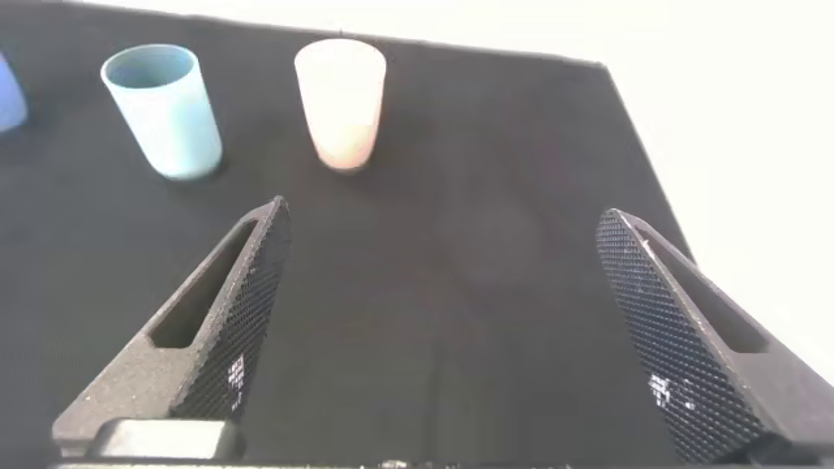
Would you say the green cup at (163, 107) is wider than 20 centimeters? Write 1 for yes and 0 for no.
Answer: 0
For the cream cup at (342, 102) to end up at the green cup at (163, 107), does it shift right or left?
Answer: Left.
